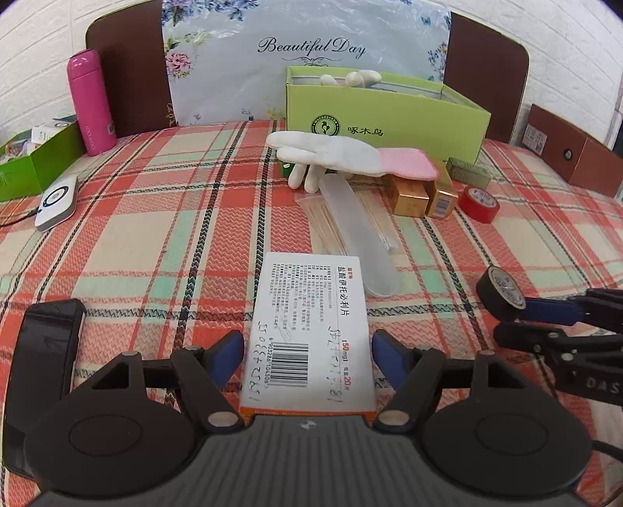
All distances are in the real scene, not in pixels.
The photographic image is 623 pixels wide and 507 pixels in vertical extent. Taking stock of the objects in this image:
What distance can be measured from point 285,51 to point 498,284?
0.442 meters

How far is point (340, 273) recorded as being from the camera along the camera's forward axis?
16.7 centimetres

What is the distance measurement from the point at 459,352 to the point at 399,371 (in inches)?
3.46

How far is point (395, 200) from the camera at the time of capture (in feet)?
0.853

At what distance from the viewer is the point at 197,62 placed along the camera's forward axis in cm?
36.6

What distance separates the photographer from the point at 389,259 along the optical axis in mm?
221

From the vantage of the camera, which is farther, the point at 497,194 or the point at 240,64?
the point at 240,64

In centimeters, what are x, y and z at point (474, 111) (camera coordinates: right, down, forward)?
(22.2, -20.3, 30.0)

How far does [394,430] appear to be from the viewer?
56 millimetres

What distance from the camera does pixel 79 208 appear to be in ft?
0.860

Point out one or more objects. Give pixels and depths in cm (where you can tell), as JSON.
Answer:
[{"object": "white medicine box", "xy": [308, 324], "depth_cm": 14.4}, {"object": "light green open box", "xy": [386, 117], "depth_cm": 31.7}, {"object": "black tape roll", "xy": [502, 293], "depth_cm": 17.7}, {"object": "clear case", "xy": [358, 230]}, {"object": "pink bottle", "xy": [92, 101], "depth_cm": 32.6}]

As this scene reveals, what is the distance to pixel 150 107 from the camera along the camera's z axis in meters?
0.409

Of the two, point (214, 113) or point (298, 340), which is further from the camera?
point (214, 113)

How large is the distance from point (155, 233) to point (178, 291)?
7.8 centimetres

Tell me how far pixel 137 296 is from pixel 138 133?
0.416 m

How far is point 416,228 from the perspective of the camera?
255mm

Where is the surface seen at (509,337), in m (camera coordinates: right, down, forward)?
(0.134, 0.049, 0.154)

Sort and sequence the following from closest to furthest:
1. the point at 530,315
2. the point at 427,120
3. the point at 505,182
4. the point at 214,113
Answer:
the point at 530,315, the point at 427,120, the point at 505,182, the point at 214,113
